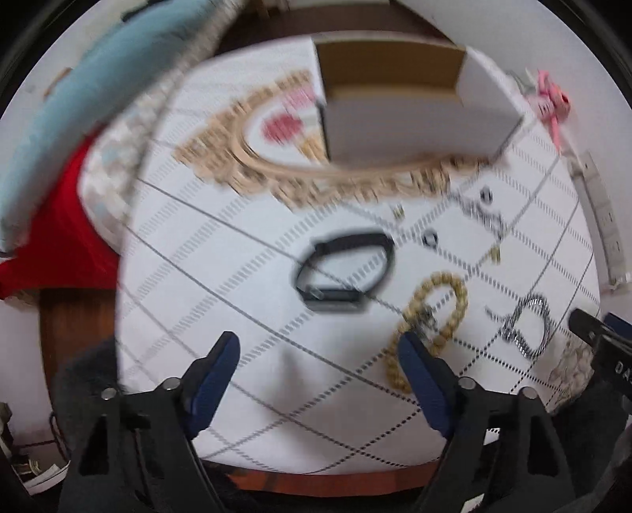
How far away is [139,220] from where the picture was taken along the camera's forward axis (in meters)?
0.216

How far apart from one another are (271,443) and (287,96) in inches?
13.77

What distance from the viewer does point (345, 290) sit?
0.150 m

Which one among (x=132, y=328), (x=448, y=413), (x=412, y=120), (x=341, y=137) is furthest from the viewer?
(x=132, y=328)

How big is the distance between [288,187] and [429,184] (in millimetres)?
123

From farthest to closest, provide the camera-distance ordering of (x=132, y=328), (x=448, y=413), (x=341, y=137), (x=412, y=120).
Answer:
(x=132, y=328)
(x=341, y=137)
(x=412, y=120)
(x=448, y=413)

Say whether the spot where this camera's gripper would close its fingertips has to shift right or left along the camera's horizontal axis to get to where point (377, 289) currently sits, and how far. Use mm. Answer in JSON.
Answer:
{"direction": "right", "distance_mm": 44}

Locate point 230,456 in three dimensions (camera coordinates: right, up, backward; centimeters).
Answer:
(-7.7, -16.7, -15.6)

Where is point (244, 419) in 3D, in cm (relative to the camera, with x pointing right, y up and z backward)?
(-6.0, -12.4, -16.4)

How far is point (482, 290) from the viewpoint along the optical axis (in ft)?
0.537

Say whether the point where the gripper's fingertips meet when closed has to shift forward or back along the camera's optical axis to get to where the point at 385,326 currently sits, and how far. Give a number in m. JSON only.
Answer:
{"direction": "forward", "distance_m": 0.038}

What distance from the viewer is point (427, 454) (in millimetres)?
140

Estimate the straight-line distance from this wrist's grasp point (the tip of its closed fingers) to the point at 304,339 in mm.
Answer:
47

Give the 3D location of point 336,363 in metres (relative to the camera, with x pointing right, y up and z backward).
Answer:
(0.014, -0.069, -0.167)

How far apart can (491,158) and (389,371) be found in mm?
227

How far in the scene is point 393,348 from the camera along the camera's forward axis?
16.4 cm

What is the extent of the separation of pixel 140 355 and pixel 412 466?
273 mm

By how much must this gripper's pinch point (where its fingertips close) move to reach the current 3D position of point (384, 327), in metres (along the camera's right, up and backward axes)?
(0.048, -0.009, -0.038)

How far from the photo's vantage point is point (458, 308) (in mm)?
164

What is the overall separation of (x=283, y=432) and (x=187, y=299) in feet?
0.454

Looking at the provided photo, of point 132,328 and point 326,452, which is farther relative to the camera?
point 132,328

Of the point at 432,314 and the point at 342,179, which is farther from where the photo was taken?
the point at 342,179

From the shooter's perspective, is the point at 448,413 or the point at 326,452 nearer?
the point at 448,413

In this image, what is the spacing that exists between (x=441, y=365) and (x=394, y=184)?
0.155 meters

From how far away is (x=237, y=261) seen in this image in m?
0.191

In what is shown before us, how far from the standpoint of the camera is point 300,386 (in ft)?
0.545

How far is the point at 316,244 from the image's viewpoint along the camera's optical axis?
0.562 ft
